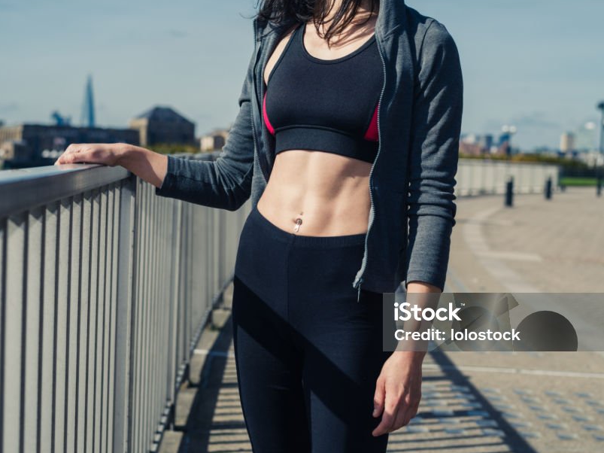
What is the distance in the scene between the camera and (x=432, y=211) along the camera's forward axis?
1.94m

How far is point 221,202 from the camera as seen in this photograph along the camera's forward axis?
2486 millimetres

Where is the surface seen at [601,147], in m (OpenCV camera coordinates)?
(17.34, -4.60, 50.04)

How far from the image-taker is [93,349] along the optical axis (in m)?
2.32

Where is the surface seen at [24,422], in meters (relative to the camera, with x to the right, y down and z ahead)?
(-0.53, 0.37, 1.64)

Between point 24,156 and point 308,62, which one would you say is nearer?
point 308,62

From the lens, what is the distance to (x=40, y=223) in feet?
5.60

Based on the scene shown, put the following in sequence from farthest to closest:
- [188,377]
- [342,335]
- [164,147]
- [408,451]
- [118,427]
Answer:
[164,147], [188,377], [408,451], [118,427], [342,335]

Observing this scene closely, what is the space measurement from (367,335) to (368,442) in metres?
0.24

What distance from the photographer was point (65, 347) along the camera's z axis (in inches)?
76.9

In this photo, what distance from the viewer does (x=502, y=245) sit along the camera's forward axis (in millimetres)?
14174

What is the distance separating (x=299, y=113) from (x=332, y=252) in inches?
13.6

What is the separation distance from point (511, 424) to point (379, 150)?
3.23 meters

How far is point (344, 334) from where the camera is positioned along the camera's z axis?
2000 mm

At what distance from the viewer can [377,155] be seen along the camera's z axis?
197 centimetres

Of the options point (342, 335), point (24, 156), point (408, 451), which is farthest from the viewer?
point (24, 156)

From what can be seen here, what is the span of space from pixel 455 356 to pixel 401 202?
4551 millimetres

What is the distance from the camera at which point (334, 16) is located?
2.16 meters

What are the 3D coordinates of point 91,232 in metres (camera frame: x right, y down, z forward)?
(-0.54, 0.02, 2.24)

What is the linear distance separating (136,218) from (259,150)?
33.2 inches

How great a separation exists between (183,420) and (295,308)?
9.08ft

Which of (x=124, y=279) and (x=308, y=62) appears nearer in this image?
(x=308, y=62)
